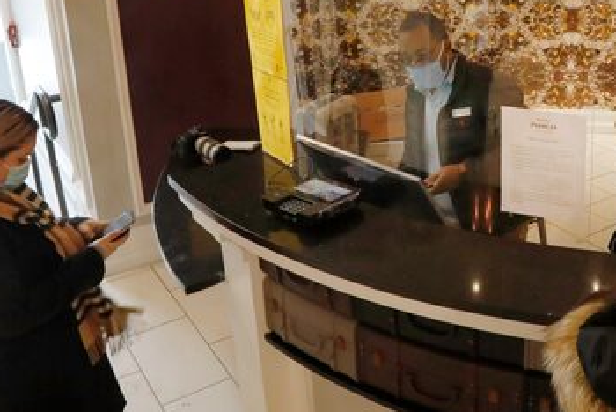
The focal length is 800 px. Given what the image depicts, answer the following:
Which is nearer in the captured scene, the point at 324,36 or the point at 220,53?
the point at 324,36

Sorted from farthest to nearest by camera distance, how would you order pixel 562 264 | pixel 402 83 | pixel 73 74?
pixel 73 74, pixel 402 83, pixel 562 264

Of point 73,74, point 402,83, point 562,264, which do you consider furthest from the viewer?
point 73,74

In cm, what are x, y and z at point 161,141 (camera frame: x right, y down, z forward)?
(-73, -33, 411)

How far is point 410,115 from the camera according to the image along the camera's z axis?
2182mm

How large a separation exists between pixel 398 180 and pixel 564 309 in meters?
0.67

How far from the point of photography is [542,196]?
5.81 feet

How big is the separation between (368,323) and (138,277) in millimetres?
2499

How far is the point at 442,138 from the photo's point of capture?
211cm

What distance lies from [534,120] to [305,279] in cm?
72

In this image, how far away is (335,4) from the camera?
220cm

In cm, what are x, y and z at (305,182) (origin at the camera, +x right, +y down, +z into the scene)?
(0, -7, 223)

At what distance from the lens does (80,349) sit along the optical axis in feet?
7.15

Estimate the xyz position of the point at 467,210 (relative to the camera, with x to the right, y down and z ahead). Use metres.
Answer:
(0.42, 0.01, 2.07)

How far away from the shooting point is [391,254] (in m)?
1.87

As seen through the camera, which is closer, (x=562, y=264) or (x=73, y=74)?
(x=562, y=264)

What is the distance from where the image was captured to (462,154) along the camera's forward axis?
6.82 ft

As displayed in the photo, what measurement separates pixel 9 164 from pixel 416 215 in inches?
40.0

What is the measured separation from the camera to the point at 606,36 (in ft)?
17.0

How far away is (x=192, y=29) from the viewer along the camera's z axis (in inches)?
156

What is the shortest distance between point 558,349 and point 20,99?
16.3 ft

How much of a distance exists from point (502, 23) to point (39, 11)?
9.22 feet

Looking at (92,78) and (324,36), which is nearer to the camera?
(324,36)
